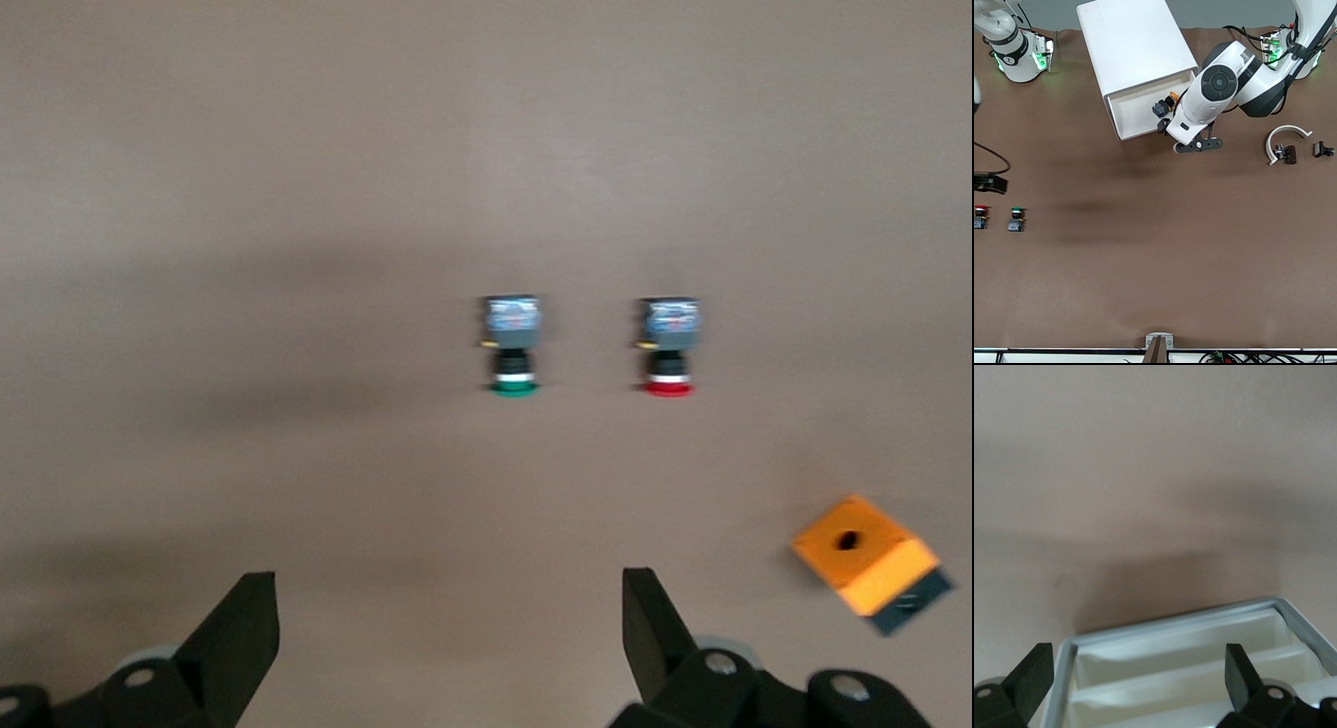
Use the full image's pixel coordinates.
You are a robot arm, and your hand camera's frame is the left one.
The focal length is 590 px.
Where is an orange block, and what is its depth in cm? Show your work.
Position in the image: (864, 555)
Endpoints: (830, 587), (897, 522)
Size in the image = √((897 − 830)² + (587 − 522)²) = 93 px
Physical size ≈ 7.5 cm
Depth = focal length × physical size / size in the image = 590 × 7.5 / 93 = 47.6 cm
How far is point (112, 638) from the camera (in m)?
0.53
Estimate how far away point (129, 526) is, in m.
0.50
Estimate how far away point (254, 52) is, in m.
0.41
